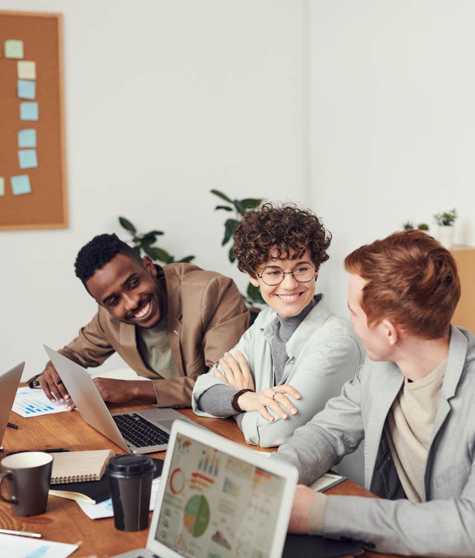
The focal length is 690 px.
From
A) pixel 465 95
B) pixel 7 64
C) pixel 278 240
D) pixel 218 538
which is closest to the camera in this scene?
pixel 218 538

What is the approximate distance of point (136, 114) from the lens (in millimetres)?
3941

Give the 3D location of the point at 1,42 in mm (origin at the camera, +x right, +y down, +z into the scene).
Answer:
(-1257, -1260, 3656)

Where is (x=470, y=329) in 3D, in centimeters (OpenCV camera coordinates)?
(91, 20, 268)

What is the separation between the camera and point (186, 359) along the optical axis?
2369 millimetres

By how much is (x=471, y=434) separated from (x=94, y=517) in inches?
27.0

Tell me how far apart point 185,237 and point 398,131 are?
4.55 feet

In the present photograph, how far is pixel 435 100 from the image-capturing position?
3150 millimetres

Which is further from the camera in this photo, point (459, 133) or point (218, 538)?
point (459, 133)

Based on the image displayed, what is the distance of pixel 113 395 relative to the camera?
203 cm

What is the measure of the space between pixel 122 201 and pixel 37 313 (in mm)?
793

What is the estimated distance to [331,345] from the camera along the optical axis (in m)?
1.77

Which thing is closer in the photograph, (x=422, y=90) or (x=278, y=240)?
(x=278, y=240)

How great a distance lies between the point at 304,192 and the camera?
4.35 metres

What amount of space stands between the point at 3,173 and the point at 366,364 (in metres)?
2.81

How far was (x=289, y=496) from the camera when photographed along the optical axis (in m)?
0.88

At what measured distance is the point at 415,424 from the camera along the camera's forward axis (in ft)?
4.52

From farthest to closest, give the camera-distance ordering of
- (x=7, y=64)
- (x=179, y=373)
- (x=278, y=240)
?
(x=7, y=64)
(x=179, y=373)
(x=278, y=240)

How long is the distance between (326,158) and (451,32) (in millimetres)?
1245

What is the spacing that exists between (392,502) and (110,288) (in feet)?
4.38

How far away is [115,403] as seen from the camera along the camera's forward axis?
6.75 feet

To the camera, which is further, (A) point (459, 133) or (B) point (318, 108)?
(B) point (318, 108)

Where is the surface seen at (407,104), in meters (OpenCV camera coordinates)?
(0.83, -0.85, 3.34)
